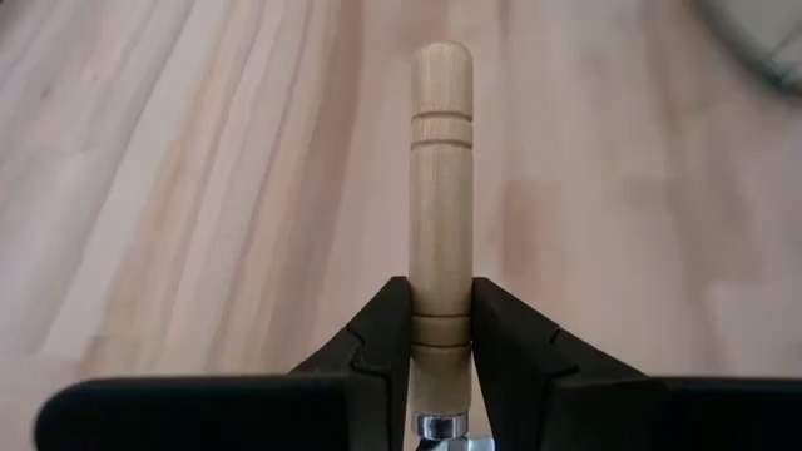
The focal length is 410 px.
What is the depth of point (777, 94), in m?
0.356
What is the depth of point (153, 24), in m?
0.313
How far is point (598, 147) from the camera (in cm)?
30.9
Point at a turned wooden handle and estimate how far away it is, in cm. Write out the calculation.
Position in the image: (441, 188)
Endpoints: (409, 240), (472, 241)
Apparent size = sqrt((472 - 409)^2 + (241 - 240)^2) = 63 px
Real size ≈ 1.5 cm
Distance from the camera = focal length * real size / apparent size = 410 * 1.5 / 63 = 9.8 cm
